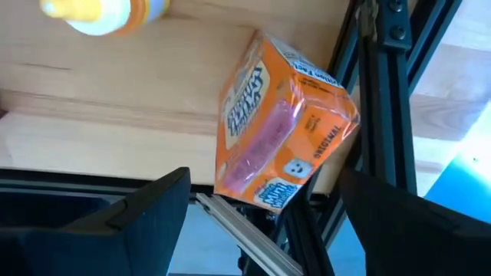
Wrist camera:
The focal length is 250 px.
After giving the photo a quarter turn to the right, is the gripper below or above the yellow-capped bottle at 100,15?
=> below
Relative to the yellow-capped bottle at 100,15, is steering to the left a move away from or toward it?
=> toward
